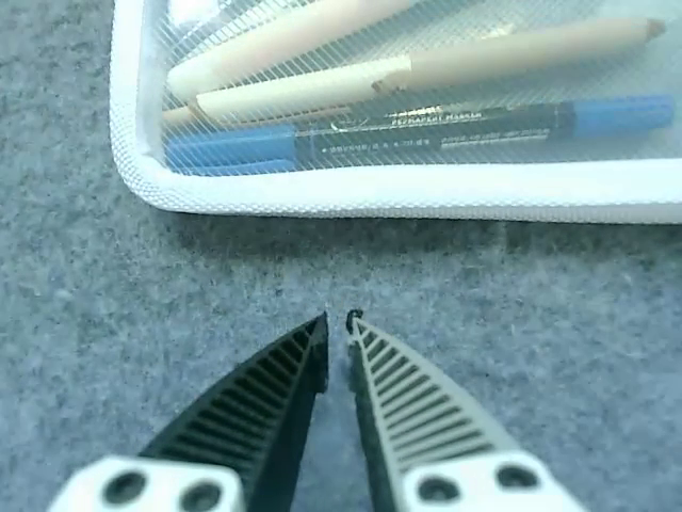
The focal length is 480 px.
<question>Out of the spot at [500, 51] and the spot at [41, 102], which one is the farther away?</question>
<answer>It's the spot at [41, 102].</answer>
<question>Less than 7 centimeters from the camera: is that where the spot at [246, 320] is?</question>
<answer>nope</answer>
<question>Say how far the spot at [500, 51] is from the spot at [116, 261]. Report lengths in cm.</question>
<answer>About 13.6 centimeters apart.</answer>
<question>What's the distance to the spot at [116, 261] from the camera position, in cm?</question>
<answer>Roughly 15.7 centimeters.</answer>
